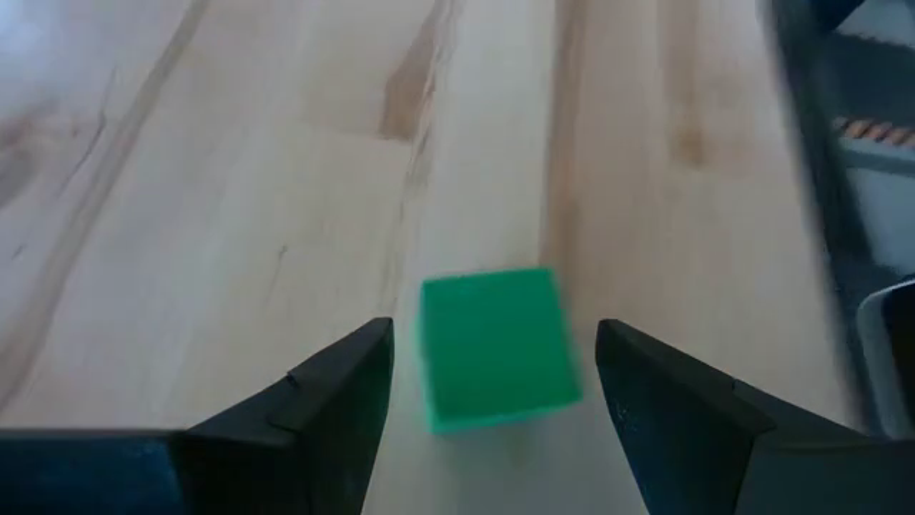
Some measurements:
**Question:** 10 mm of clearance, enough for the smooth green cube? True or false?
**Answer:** False

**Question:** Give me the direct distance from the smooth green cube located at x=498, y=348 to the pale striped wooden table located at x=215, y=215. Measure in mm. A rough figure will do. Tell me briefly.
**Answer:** roughly 93 mm

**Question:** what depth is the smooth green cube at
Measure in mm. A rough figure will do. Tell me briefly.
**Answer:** Estimated at 99 mm.

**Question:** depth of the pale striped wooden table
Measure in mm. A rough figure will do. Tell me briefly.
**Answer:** Estimated at 134 mm.

